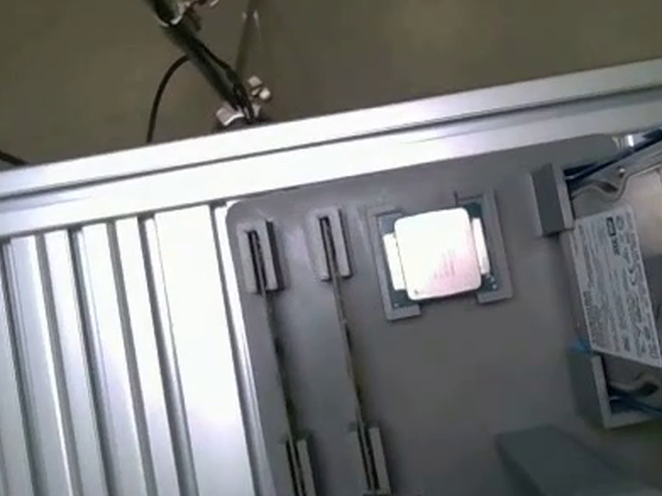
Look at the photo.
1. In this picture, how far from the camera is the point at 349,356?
32.7 cm
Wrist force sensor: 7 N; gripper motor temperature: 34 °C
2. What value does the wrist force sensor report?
The wrist force sensor reports 7 N.
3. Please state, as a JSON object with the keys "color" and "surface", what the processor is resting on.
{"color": "grey", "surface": "parts tray"}
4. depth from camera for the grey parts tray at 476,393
33.2 cm
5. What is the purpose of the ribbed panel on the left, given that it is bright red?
The ribbed panel on the left is not bright red but silver, and its purpose is not evident from the photo.
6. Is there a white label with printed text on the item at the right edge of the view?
Yes, the item at the right edge bears a white label with printed text.
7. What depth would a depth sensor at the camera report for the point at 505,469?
32.9 cm
